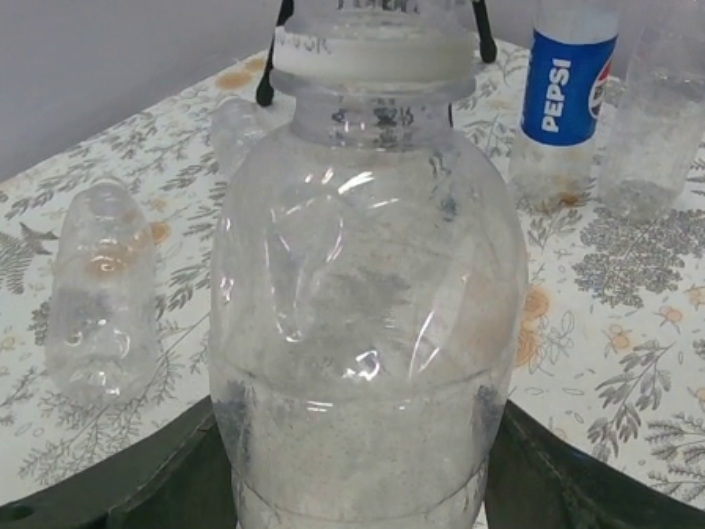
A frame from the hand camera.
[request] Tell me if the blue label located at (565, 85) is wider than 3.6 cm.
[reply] Yes.
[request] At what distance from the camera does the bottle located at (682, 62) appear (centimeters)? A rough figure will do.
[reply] 40 cm.
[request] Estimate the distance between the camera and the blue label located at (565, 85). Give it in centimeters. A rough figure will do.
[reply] 42 cm.
